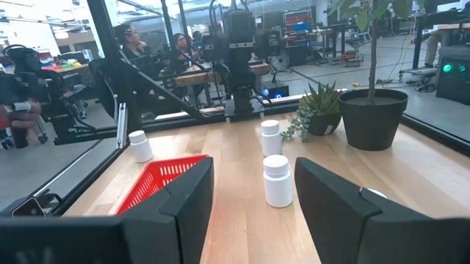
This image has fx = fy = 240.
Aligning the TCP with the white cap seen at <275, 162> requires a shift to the right.
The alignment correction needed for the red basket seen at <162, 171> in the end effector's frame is 14 cm to the left and 16 cm down.
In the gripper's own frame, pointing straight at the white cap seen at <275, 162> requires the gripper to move down.
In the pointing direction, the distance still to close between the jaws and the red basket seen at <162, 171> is 28 cm.
